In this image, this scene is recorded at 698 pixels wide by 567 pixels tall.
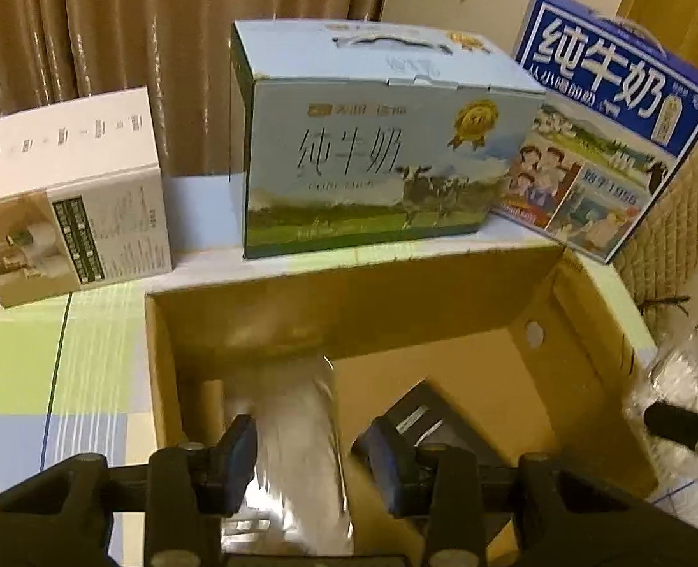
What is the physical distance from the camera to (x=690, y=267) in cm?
82.6

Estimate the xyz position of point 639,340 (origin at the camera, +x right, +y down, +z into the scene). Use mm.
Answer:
(357, 64, 502)

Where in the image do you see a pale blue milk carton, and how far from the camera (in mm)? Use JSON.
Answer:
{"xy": [378, 143], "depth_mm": 392}

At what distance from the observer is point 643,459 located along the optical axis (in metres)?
0.29

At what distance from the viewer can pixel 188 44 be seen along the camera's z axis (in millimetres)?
1146

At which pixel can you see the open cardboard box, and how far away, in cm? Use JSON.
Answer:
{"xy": [591, 346], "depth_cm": 35.4}

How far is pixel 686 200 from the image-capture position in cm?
67.1

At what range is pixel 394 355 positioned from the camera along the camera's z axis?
0.42 m

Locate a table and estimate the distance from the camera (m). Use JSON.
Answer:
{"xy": [21, 384], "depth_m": 0.333}

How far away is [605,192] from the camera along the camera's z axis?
0.50 m

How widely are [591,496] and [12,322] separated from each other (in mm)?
461

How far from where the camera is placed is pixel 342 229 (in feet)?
1.53

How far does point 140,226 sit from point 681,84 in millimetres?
545

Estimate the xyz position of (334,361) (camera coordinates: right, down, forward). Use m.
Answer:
(-0.012, 0.067, 0.407)

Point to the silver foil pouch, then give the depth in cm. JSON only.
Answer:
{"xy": [303, 448], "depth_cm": 30.5}

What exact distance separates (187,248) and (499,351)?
1.073 feet

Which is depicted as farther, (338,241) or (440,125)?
(338,241)

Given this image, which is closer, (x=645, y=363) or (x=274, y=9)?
(x=645, y=363)

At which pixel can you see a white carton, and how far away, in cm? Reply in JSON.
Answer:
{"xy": [66, 205], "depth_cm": 32.1}

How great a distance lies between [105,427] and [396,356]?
0.26 metres

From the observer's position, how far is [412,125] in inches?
15.22

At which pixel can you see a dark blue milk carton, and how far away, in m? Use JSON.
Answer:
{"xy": [614, 116], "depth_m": 0.432}
